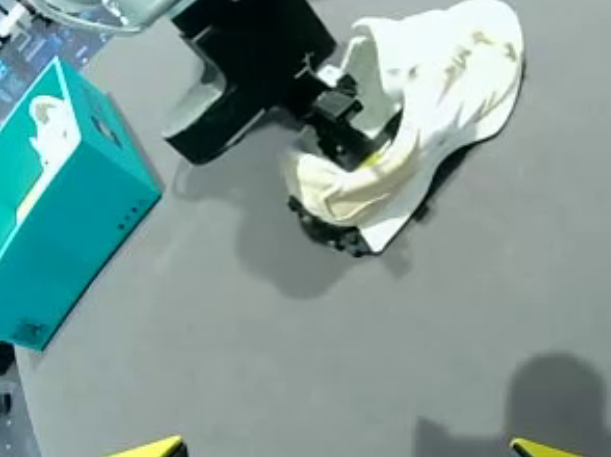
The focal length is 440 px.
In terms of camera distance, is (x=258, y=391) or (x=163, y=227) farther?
(x=163, y=227)

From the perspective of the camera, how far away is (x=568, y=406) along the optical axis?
0.25m

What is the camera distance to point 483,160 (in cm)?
36.3

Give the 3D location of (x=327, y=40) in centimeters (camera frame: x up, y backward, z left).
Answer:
(11.3, -24.6, -1.0)

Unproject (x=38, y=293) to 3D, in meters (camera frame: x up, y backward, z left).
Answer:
(-0.070, -0.488, 0.347)

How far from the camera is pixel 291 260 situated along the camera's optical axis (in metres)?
0.41

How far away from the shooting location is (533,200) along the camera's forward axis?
12.91 inches

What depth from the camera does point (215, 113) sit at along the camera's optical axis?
0.24 metres

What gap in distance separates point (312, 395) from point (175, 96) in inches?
19.07

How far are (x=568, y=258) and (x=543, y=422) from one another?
12.8 centimetres

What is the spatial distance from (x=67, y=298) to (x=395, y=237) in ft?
1.42

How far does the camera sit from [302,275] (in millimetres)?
395

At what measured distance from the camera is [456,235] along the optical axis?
0.35 metres

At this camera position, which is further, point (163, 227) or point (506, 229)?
point (163, 227)

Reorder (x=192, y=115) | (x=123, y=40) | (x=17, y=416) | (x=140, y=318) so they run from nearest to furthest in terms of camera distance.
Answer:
(x=192, y=115) → (x=140, y=318) → (x=123, y=40) → (x=17, y=416)

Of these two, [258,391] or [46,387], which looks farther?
[46,387]

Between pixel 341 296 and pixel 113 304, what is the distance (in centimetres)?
30.0

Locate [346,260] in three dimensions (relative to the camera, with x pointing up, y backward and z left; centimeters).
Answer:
(-2.8, -38.1, -3.5)

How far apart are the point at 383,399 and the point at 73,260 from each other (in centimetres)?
41.0

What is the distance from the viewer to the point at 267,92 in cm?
24.2

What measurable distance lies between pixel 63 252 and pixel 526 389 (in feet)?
1.68

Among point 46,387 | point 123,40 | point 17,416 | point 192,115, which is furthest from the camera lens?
point 17,416

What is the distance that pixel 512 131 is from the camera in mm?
363
